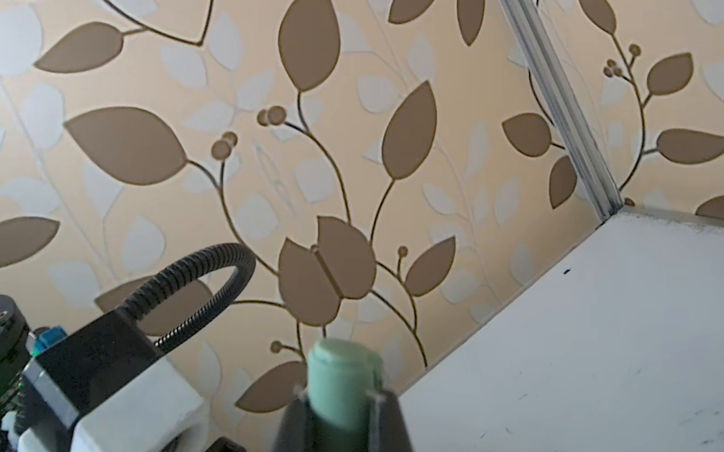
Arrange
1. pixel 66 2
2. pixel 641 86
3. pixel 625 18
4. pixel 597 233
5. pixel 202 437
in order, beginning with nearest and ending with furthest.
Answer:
pixel 202 437 → pixel 66 2 → pixel 625 18 → pixel 641 86 → pixel 597 233

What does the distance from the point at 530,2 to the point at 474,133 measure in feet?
0.729

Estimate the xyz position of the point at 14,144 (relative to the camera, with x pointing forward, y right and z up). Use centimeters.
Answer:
(59.9, -45.9, 10.1)

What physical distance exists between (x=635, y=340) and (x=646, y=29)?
1.222 feet

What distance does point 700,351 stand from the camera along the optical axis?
0.542 metres

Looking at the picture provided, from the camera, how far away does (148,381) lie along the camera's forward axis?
0.144m

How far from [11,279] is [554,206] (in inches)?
33.57

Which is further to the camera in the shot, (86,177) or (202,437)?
(86,177)

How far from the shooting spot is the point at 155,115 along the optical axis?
25.50 inches

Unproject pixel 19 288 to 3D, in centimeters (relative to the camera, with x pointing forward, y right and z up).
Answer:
(63.2, -45.8, -7.6)

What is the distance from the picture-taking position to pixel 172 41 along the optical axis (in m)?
0.637

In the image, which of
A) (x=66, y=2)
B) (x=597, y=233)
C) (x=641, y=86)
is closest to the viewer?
(x=66, y=2)

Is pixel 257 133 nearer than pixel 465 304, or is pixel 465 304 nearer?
pixel 257 133

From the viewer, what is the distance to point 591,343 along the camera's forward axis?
2.067ft

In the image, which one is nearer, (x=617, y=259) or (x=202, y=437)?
(x=202, y=437)

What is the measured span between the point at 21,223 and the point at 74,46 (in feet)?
0.759

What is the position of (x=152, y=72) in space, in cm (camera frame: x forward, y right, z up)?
(63.6, -29.4, 20.2)

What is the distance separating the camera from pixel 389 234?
792mm

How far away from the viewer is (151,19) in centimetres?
62.4

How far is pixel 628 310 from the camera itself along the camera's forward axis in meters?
0.639

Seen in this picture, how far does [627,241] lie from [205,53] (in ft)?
2.198

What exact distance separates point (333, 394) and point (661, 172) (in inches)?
32.22

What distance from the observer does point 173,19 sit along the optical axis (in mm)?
633
